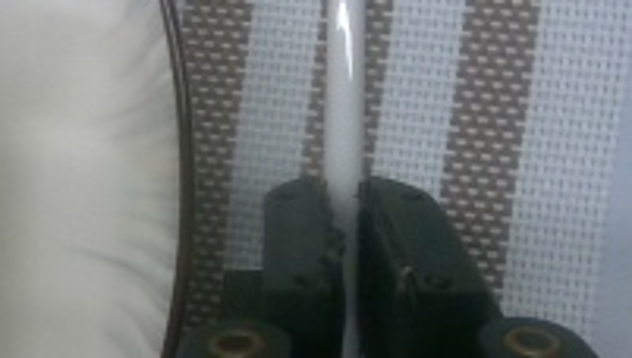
Measured from the camera, the striped mat @ <558, 45> is 11.0 cm away.
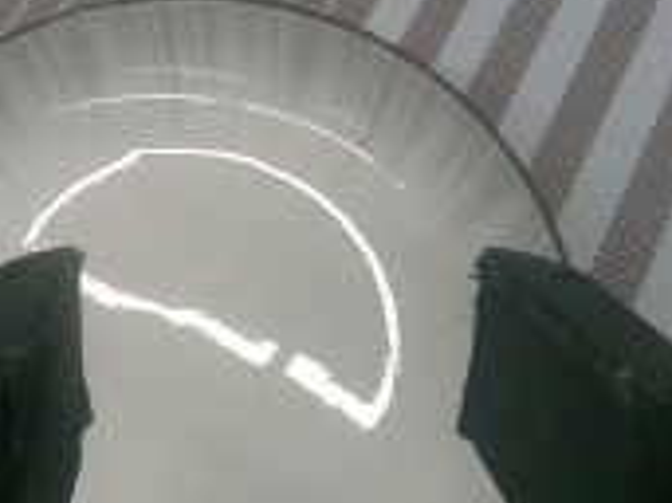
Measured from the camera, the point at <666, 163> is 22.2 cm away.
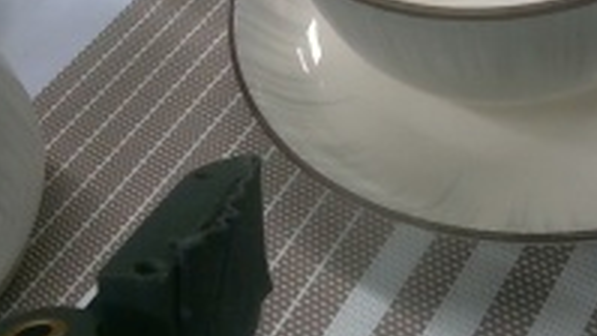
Measured from the camera, the point at <64, 133> is 24.2 cm away.
